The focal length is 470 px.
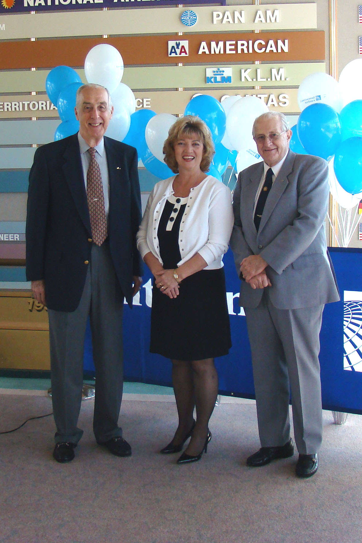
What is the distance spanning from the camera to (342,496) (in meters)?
1.95

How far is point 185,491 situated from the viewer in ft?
6.53

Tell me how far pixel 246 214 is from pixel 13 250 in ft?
10.7

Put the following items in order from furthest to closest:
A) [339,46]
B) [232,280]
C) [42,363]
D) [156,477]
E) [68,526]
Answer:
[339,46], [42,363], [232,280], [156,477], [68,526]

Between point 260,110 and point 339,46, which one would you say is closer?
point 260,110

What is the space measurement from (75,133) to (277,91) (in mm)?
2584

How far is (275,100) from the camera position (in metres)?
4.31

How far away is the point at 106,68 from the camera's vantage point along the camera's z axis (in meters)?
3.08

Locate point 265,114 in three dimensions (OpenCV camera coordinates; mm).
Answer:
(355, -662, 2006)

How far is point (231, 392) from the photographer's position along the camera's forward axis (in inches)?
109

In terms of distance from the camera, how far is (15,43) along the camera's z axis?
4500 millimetres

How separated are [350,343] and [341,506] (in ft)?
2.63

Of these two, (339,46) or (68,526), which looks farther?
(339,46)

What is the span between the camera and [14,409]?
3.00 meters

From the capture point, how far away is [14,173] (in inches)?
184

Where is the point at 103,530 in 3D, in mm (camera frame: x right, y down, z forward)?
(-283, 946, 1734)

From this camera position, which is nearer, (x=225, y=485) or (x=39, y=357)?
(x=225, y=485)

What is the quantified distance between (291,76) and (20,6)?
2.64 metres

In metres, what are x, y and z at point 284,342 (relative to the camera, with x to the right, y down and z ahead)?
(0.45, 0.31, 2.09)

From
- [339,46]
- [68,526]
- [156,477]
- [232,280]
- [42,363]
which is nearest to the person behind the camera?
[68,526]

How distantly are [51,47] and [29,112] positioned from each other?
0.63 metres

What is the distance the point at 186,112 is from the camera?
301 centimetres

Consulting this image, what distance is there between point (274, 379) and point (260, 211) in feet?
2.53
